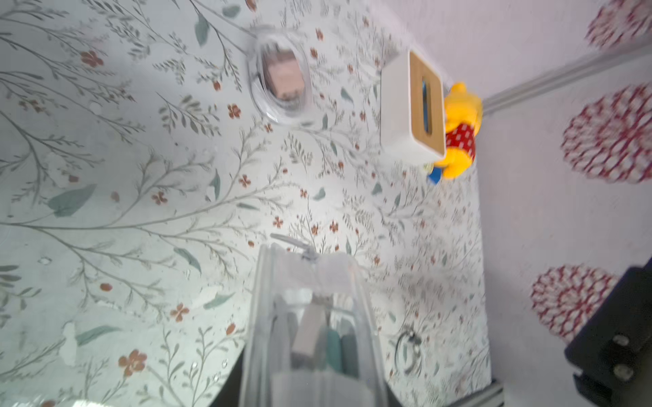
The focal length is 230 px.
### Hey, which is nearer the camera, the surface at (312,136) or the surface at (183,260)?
the surface at (183,260)

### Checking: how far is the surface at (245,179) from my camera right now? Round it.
about 26 centimetres

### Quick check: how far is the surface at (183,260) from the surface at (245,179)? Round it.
about 10 centimetres

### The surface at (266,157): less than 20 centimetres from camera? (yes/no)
no

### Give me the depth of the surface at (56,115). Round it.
about 18 centimetres

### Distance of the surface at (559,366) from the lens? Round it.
about 54 centimetres

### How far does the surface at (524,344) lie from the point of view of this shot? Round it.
about 59 centimetres

